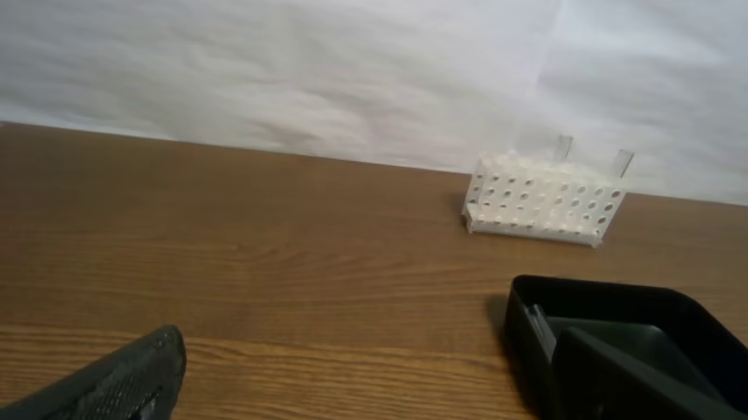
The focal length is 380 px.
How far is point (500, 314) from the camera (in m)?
0.365
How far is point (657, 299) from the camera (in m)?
0.357
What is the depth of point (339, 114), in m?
0.596
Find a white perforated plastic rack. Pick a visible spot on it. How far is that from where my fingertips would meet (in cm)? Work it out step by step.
Where the fingertips would meet: at (367, 350), depth ≈ 9.7 cm
White perforated plastic rack: at (535, 198), depth ≈ 46.3 cm
Forward = object depth - fingertip depth = 46.3 - 9.7 = 36.6 cm
Right of the fingertips ≈ 20.7 cm
Down from the fingertips ≈ -5.1 cm
Total distance = sqrt(forward^2 + right^2 + down^2) = sqrt(36.6^2 + 20.7^2 + (-5.1)^2) = 42.4 cm
